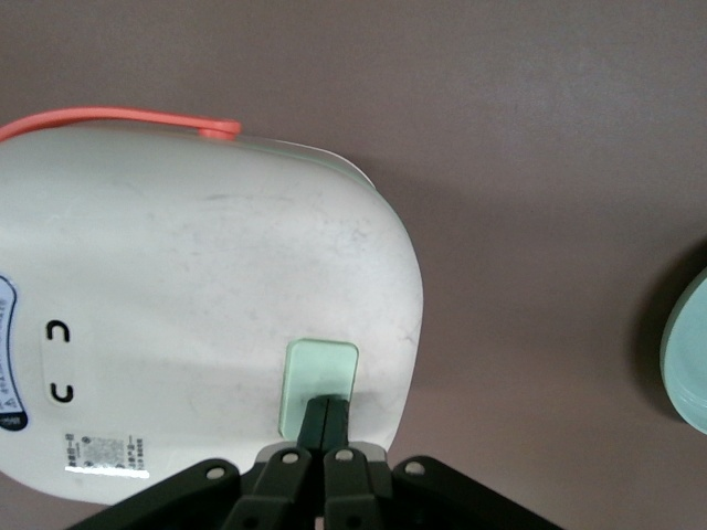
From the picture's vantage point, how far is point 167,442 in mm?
158

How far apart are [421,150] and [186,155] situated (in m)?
0.21

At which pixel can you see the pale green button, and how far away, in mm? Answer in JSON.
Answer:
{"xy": [320, 381], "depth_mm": 154}

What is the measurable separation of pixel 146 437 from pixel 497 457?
1.126ft

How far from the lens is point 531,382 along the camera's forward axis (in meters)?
0.38

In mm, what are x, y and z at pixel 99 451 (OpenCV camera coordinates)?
(-96, 69, 157)

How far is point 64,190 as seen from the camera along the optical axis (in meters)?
0.13

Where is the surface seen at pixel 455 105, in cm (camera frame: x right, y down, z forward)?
(6.9, -11.5, 30.3)

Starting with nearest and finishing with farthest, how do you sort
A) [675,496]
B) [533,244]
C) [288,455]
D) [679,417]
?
[288,455], [533,244], [679,417], [675,496]

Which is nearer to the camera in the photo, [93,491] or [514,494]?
[93,491]

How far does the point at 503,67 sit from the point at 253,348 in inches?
10.32

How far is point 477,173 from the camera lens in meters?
0.32

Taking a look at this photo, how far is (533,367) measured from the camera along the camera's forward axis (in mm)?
371

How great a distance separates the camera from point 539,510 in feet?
1.39

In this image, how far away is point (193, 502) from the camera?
0.307ft

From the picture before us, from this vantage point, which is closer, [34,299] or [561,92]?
[34,299]

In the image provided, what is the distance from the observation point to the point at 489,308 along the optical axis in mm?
353

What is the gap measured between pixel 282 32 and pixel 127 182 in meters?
0.20
